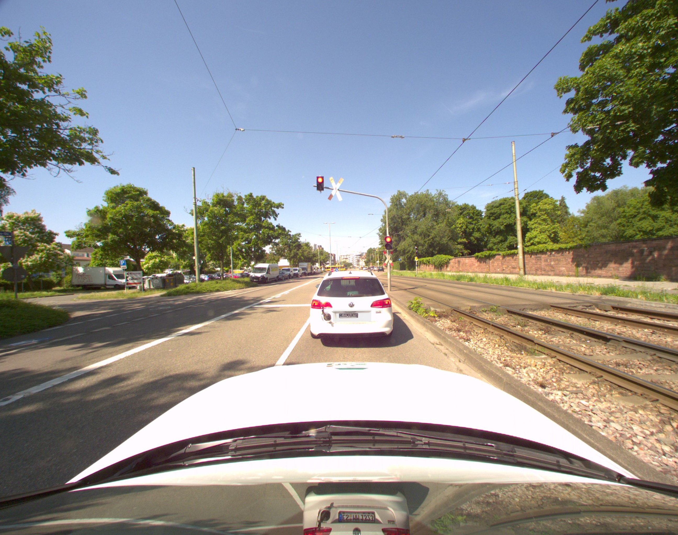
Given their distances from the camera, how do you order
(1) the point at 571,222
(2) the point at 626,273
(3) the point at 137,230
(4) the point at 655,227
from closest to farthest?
1. (2) the point at 626,273
2. (3) the point at 137,230
3. (4) the point at 655,227
4. (1) the point at 571,222

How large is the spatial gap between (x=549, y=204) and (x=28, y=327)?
8931cm

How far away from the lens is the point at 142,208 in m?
21.9

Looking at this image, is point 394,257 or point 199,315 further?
point 394,257

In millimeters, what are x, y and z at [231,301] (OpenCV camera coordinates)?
(-5750, 1764, 12948)

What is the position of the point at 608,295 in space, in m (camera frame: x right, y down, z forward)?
(8.94, 0.99, 8.58)

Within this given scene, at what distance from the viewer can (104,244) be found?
20.4m

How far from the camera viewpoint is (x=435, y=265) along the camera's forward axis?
41.2 m

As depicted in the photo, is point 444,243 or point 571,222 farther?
point 571,222

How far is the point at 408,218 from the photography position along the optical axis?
61.4 m

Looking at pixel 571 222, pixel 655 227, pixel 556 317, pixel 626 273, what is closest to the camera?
pixel 556 317

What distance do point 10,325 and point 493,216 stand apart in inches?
3631

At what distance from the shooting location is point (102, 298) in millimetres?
19085

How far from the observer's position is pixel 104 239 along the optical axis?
2067cm

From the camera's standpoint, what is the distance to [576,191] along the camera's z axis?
14069mm

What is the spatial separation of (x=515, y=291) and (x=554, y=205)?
74539mm

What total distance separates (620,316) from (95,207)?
103 feet

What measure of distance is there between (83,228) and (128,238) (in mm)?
3005

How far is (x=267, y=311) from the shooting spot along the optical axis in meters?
8.94

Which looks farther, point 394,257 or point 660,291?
point 394,257

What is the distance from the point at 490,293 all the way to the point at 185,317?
11836 millimetres

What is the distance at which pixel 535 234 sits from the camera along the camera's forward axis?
224 feet

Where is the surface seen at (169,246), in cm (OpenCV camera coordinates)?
(-1882, -210, 2732)
